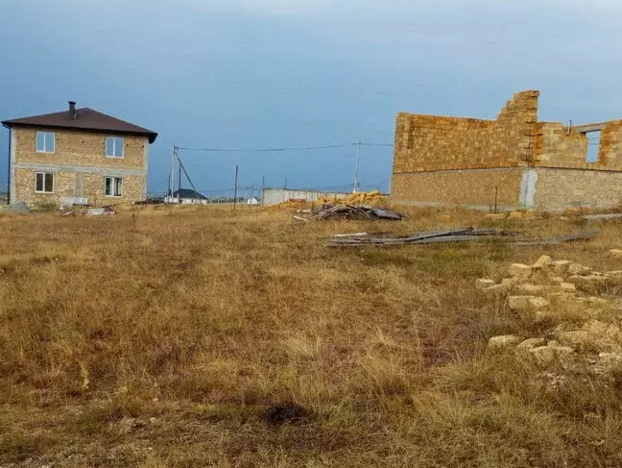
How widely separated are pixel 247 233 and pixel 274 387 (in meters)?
12.1

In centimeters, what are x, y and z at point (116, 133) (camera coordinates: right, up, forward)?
(-1148, 593, 3541)

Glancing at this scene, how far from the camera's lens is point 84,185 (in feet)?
115

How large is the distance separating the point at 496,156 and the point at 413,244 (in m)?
7.99

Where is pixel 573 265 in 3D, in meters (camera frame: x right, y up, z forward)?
(3.98, -0.50, 9.51)

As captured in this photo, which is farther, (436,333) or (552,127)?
(552,127)

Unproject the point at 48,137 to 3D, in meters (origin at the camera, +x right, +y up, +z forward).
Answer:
(-15.13, 5.52, 34.31)

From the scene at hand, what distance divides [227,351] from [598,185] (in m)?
17.1

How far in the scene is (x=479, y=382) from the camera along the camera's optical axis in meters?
4.81

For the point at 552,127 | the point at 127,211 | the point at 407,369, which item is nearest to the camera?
the point at 407,369

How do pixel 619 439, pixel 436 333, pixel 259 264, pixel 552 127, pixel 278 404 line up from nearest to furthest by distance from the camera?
pixel 619 439
pixel 278 404
pixel 436 333
pixel 259 264
pixel 552 127

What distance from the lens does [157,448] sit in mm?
3681

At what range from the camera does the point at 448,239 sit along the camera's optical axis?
556 inches

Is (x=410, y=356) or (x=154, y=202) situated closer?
(x=410, y=356)

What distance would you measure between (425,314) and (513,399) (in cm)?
309

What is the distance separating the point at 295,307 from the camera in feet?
25.4

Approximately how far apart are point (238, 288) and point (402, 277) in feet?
9.06

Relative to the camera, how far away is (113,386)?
5.02 m

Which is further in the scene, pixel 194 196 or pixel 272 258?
pixel 194 196

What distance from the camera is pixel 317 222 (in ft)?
63.6

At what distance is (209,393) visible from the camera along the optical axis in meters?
4.78

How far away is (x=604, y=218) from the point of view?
54.7 feet

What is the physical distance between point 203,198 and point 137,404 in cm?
4402
